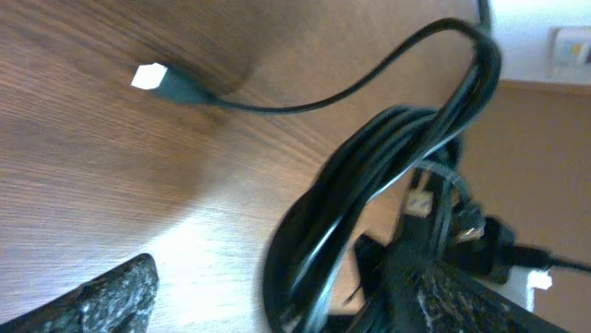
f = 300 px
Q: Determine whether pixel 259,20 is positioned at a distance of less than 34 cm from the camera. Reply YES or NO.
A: YES
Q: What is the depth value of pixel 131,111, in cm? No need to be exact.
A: It's 18 cm away.
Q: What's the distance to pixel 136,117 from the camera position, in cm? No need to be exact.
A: 19 cm from the camera.
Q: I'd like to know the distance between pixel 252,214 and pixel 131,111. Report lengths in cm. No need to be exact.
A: That's roughly 15 cm.
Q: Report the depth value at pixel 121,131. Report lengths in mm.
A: Depth: 183 mm.
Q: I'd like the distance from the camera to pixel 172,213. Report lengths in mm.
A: It's about 225 mm away.
